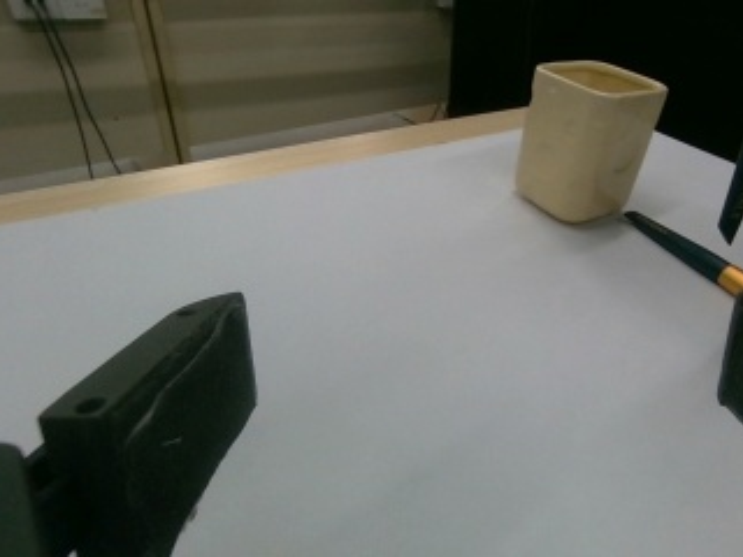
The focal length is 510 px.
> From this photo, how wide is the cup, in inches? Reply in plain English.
3.9 inches or so.
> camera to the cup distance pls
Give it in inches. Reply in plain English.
The cup sits about 13.9 inches away.
